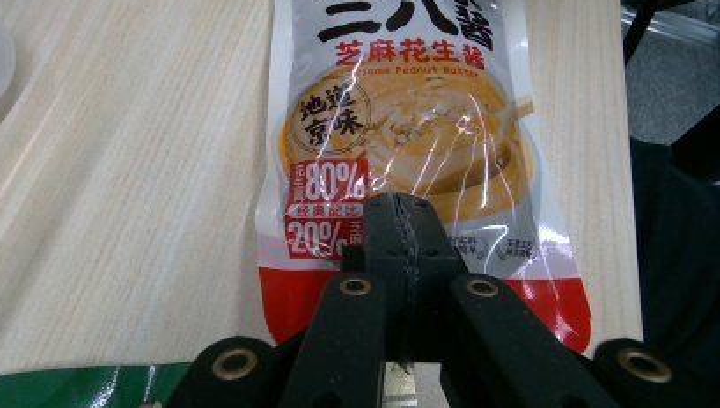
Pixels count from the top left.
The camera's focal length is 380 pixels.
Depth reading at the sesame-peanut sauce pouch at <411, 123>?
4.2 in

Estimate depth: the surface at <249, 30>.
5.3 in

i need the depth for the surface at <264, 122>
4.9 in

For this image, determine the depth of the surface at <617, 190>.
5.1 in

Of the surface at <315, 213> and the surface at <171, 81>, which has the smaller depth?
The surface at <315, 213>

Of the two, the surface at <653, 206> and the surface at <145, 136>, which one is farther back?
The surface at <653, 206>

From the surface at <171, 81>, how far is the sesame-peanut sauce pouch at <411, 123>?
3.1 in

